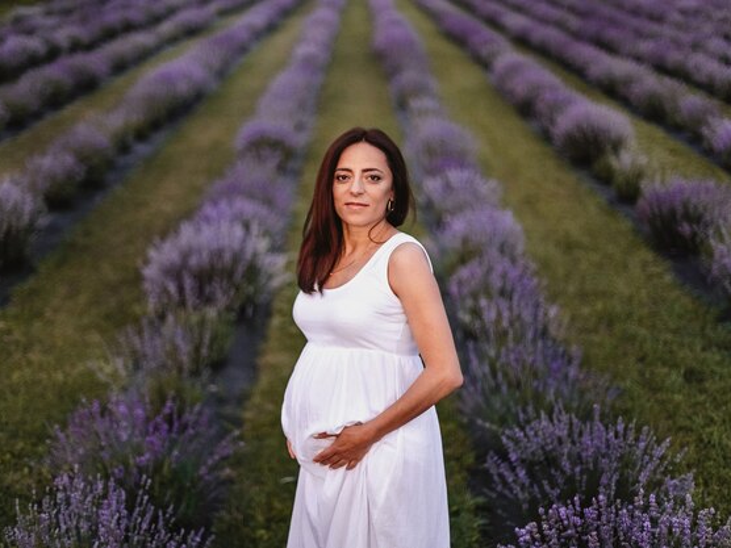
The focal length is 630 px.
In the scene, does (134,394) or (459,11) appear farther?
(459,11)

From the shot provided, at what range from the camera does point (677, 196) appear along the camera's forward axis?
5.35 metres

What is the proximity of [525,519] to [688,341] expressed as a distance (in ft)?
6.67

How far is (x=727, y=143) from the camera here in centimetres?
681

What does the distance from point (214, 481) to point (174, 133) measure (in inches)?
295

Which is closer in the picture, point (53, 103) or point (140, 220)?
point (140, 220)

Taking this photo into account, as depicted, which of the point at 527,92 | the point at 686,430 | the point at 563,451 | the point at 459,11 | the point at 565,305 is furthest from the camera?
the point at 459,11

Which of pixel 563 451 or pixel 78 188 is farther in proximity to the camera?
pixel 78 188

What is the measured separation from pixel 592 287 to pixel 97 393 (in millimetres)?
3657

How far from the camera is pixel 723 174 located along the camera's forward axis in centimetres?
677

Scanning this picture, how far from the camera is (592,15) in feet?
53.9

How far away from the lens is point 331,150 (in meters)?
1.78

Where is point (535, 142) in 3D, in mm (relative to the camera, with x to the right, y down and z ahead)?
(2415, -1864, 8925)

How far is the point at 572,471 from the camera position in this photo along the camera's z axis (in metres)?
2.75

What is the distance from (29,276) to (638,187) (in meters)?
5.85

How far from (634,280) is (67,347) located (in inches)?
168

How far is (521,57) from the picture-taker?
1220cm

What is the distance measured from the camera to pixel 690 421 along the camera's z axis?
336 cm

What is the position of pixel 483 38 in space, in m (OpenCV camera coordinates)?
(2.69, -5.39, 14.41)

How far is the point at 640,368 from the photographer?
3.88 metres

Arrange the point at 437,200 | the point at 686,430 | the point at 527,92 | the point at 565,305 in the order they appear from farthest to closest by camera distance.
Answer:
the point at 527,92
the point at 437,200
the point at 565,305
the point at 686,430

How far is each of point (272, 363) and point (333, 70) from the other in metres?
10.6

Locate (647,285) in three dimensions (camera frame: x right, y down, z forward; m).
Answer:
(2.19, 0.09, 4.89)
